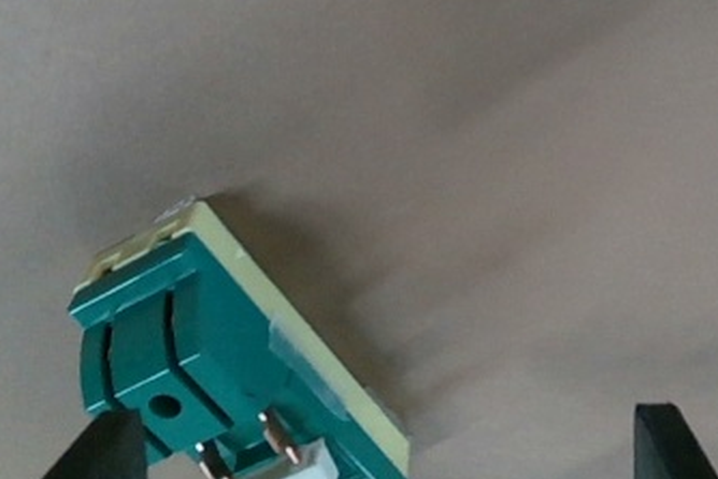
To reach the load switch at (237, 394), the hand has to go left.
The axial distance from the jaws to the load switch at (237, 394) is 0.06m.
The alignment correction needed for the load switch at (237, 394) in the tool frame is 0.04m left and 0.02m down.
